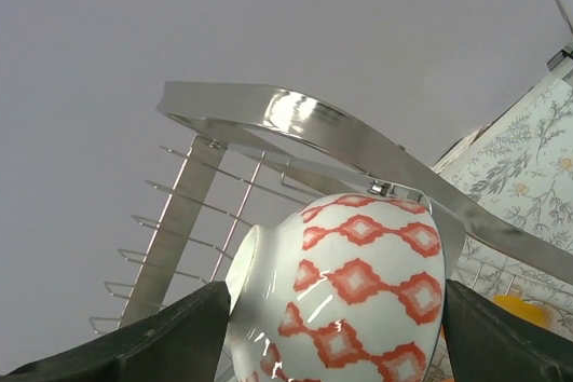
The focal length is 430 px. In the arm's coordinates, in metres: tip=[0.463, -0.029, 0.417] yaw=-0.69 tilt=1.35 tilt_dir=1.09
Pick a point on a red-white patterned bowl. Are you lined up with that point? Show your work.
Red-white patterned bowl: at (336, 290)
Spot straight below the gripper: (334, 291)
Offset right in the image ≈ 0.009 m
Offset up in the image ≈ -0.004 m
Image right, in the arm's axes = (cos(yaw), sin(yaw)) = (cos(-0.69), sin(-0.69)) = (0.771, -0.637)
Image up, in the arm's axes = (-sin(yaw), cos(yaw)) = (0.637, 0.771)
Move = offset right × image right + offset up × image up = 0.009 × (0.771, -0.637) + (-0.004) × (0.637, 0.771) = (0.004, -0.009) m
New position = tip + move = (0.463, -0.029) + (0.004, -0.009) = (0.467, -0.038) m
Length of the move = √(0.004² + (-0.009)²) = 0.010 m
Lined up (within 0.02 m)? 0.010 < 0.02, so yes
